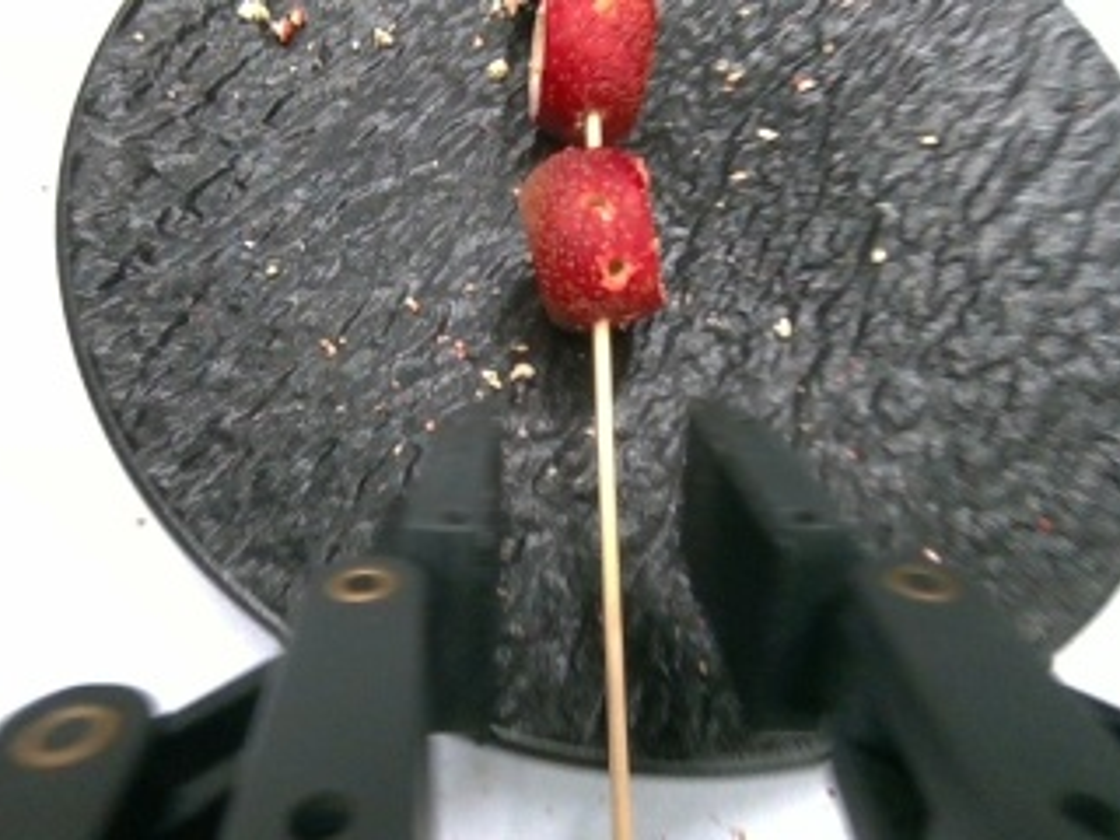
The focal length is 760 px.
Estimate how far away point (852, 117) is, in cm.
16.4
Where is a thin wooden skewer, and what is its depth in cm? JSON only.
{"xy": [621, 778], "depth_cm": 10.2}
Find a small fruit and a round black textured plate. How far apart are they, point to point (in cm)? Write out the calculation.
Small fruit: at (582, 194), depth ≈ 10.0 cm
Round black textured plate: at (929, 264), depth ≈ 15.1 cm
Difference across the image ≈ 7.4 cm
Depth difference = 15.1 - 10.0 = 5.1 cm
Total distance = √(difference across the image² + depth difference²) = √(7.4² + 5.1²) = 9.0 cm
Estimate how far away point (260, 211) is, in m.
0.138
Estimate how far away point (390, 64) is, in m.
0.156
